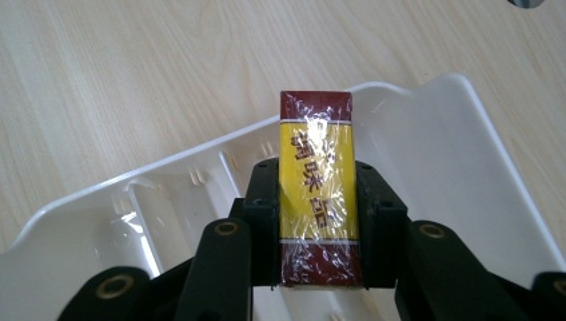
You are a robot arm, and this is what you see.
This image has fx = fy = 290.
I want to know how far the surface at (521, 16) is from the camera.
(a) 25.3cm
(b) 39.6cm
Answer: a
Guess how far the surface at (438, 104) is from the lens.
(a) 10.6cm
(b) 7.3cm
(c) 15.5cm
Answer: c
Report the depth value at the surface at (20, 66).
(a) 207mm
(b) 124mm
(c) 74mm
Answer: a
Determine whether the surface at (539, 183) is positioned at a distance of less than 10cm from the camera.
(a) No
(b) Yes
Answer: a
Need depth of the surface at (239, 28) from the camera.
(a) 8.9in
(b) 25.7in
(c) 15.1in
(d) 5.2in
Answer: a
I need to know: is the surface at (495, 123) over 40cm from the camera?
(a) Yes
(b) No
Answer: b
